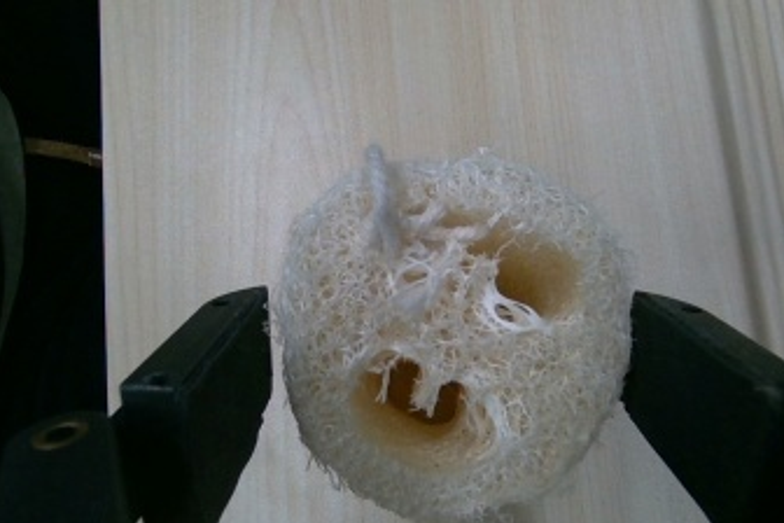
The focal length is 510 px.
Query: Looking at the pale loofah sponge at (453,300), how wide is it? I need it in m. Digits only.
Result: 0.059
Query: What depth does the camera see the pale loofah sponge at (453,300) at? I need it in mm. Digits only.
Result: 82
